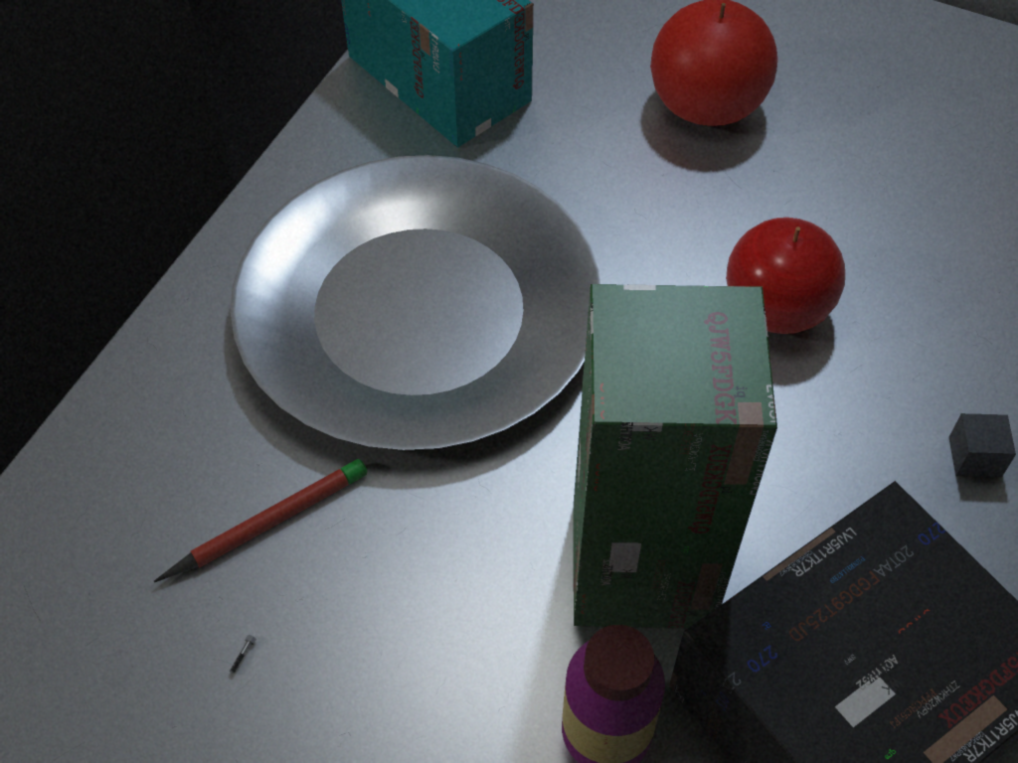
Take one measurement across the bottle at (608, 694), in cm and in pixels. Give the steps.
Physical size ≈ 4.3 cm
Opposite edges: (565, 691), (662, 698)
Size in pixels = sqrt((662 - 565)^2 + (698 - 691)^2) = 97 px
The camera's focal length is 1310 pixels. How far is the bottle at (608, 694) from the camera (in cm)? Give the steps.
Depth = focal length * physical size / size in pixels = 1310 * 4.3 / 97 = 58.1 cm
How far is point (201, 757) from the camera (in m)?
0.63
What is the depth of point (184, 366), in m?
0.76
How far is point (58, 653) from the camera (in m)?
0.66
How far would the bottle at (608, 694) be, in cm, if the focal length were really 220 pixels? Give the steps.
Depth = focal length * physical size / size in pixels = 220 * 4.3 / 97 = 9.8 cm
